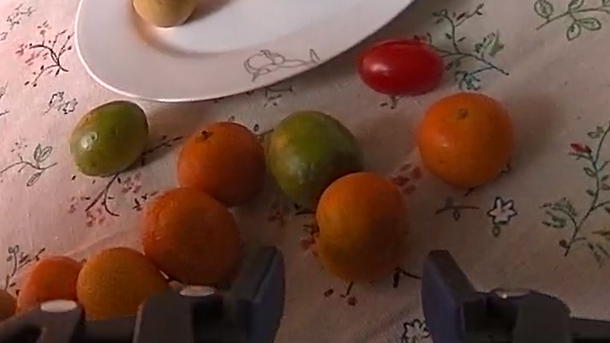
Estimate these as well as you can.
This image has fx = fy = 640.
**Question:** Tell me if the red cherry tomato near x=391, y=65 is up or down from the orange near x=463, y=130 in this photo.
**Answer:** Up.

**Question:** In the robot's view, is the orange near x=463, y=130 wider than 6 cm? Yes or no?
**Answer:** No.

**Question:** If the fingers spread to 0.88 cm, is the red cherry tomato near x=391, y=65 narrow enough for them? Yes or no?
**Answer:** No.

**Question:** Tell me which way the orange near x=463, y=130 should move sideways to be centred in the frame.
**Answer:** Left.

